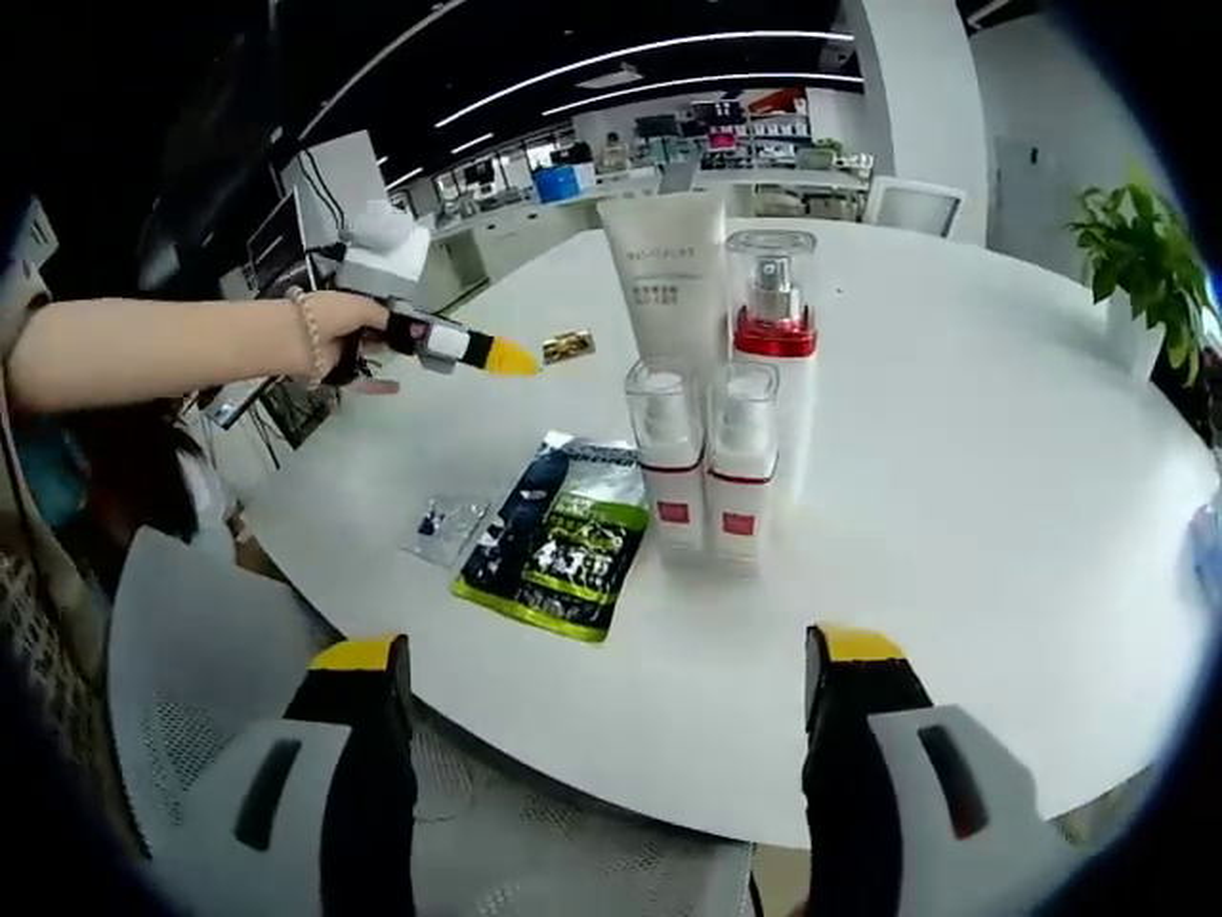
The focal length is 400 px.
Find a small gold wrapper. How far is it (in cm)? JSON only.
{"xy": [568, 346], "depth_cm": 48.3}
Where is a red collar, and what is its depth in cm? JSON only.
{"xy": [774, 339], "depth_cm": 15.3}
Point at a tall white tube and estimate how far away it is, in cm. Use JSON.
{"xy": [667, 268], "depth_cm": 16.4}
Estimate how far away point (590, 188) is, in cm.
251.7
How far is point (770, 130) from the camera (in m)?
3.214
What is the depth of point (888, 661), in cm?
6.9
